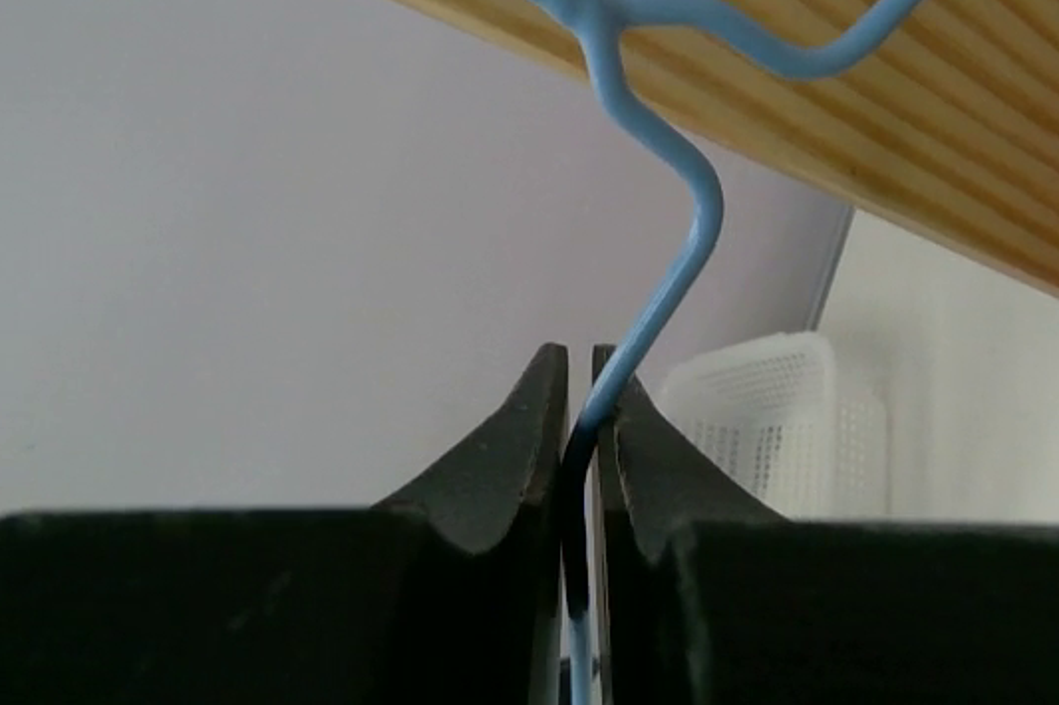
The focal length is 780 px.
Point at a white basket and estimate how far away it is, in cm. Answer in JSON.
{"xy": [757, 404], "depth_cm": 80.1}
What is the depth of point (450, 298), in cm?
73.4
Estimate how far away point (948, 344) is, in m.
0.644
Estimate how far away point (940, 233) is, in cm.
13.3
